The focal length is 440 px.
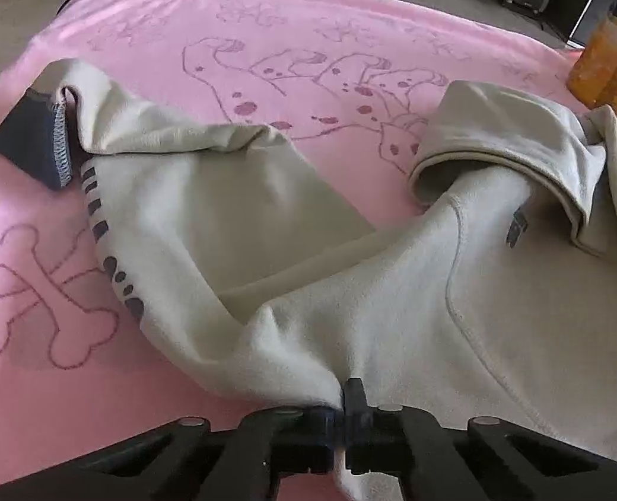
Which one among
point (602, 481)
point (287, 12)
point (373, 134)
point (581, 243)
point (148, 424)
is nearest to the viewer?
point (602, 481)

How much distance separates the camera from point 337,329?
14.7 cm

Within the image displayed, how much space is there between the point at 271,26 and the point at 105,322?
0.934 feet

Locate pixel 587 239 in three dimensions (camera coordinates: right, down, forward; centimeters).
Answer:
(16.1, -0.9, 21.9)

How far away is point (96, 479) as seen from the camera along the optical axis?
0.208 ft

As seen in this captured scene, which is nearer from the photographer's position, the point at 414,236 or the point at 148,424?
the point at 148,424

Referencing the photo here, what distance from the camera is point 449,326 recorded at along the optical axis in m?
0.17

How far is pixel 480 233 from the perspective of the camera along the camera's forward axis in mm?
187

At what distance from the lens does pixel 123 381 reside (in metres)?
0.15

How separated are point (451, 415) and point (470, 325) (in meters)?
0.04

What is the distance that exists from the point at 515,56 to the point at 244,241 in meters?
0.40

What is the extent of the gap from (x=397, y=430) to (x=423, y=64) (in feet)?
1.07

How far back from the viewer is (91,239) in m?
0.18

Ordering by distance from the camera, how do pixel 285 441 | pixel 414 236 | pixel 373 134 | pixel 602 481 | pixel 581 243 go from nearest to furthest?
1. pixel 602 481
2. pixel 285 441
3. pixel 414 236
4. pixel 581 243
5. pixel 373 134

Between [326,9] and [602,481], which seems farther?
[326,9]

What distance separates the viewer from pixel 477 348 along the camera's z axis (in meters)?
0.17

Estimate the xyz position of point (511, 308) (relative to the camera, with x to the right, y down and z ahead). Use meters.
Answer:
(0.096, 0.027, 0.192)

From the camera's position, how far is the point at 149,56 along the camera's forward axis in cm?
28.7

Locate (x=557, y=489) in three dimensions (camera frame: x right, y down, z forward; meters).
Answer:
(0.041, 0.039, 0.056)

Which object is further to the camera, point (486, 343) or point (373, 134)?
point (373, 134)

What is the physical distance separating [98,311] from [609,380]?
238 mm

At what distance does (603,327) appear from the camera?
0.639ft

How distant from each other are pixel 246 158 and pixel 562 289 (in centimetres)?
17.9
